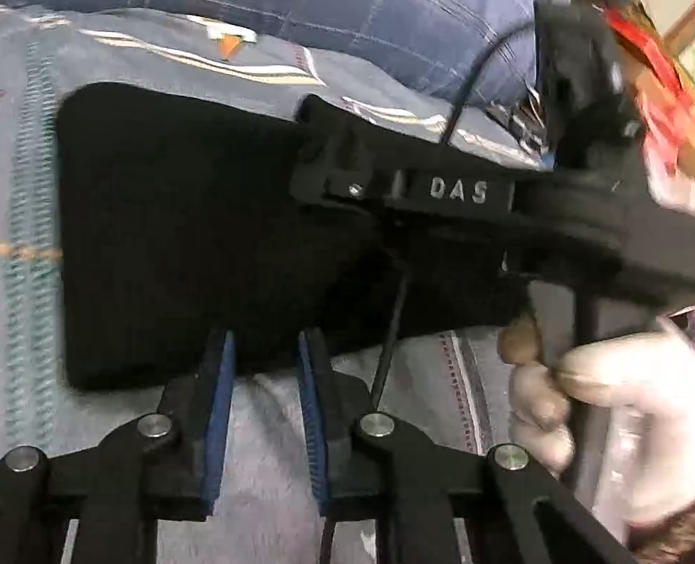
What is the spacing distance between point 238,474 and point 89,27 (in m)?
0.30

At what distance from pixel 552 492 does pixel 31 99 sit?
261mm

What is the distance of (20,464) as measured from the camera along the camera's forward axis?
2.29 inches

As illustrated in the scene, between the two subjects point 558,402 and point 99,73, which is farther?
point 99,73

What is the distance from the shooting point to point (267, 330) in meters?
0.18

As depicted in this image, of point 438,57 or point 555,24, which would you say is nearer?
point 555,24

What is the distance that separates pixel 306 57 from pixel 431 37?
0.647ft

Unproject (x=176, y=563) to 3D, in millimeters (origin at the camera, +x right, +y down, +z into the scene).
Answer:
(-56, 107, 129)

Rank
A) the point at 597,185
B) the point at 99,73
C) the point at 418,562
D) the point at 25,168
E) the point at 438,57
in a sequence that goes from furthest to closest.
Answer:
the point at 438,57, the point at 99,73, the point at 25,168, the point at 597,185, the point at 418,562

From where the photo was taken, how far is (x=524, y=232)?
12.0cm

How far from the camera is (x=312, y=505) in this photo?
16.7 centimetres

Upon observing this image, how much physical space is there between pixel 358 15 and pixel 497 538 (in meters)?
0.46

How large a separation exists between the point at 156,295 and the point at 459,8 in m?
0.50

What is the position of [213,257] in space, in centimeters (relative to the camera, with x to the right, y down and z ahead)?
(-5.8, -1.0, 18.2)

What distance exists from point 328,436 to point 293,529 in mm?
108

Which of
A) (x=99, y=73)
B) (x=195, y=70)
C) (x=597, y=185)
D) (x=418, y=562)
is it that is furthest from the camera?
(x=195, y=70)

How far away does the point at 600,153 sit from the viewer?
0.410 feet

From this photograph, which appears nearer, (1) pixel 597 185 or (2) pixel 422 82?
(1) pixel 597 185

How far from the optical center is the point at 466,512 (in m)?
0.07

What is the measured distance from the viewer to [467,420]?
255 millimetres

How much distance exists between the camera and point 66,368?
0.13 metres

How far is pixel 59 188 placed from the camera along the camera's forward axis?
156mm

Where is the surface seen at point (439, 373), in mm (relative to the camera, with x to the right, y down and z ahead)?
(56, 55, 256)
